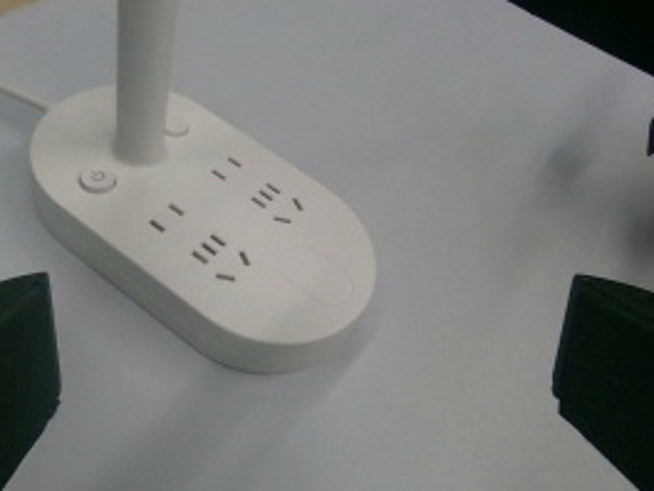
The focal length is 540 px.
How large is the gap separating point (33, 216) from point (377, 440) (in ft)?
0.626

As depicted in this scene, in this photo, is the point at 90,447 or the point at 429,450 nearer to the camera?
the point at 90,447

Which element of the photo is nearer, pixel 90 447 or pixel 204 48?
pixel 90 447

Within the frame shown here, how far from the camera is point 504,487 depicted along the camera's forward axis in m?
0.242

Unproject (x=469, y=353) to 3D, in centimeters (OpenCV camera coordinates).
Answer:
(7.0, 5.4, 28.0)

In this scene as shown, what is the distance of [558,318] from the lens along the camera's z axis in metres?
0.314

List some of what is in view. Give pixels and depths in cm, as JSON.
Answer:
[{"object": "round button", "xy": [92, 182], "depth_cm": 22.7}]

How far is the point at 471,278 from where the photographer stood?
312mm

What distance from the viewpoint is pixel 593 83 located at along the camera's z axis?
49.2 cm

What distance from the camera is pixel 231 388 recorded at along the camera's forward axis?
0.746 ft

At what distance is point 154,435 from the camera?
0.673ft

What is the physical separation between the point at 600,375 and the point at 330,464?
159 mm

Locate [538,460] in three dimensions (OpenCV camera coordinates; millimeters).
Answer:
(95, 98, 256)

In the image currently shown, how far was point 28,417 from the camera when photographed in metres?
0.074

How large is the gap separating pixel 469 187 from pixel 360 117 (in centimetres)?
8.4

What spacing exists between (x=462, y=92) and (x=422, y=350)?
0.765 feet

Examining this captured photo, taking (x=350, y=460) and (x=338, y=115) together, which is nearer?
(x=350, y=460)

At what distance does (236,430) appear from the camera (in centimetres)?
21.7
